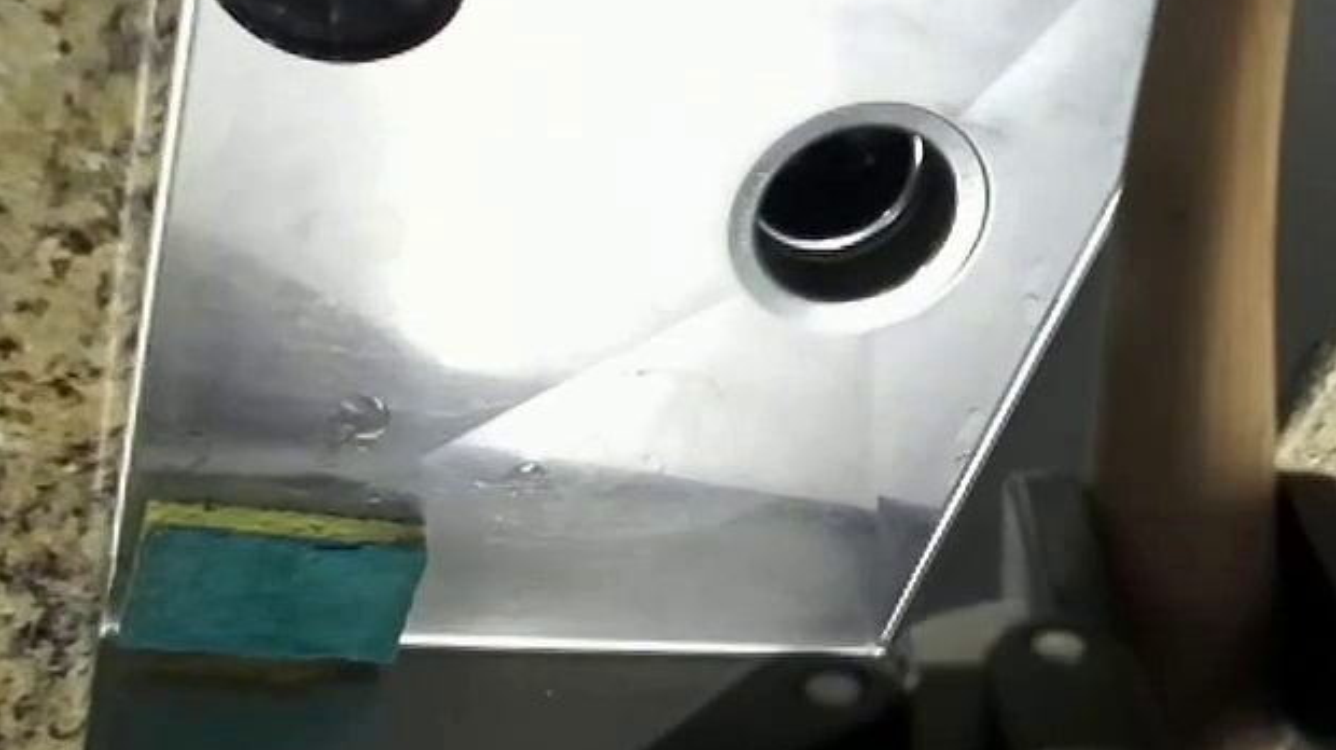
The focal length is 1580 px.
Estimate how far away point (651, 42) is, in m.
0.586
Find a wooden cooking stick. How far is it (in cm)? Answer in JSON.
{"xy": [1201, 238], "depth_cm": 16.8}
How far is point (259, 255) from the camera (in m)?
0.593
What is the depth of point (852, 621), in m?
0.840
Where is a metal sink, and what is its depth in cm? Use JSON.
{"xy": [526, 151], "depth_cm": 60.0}
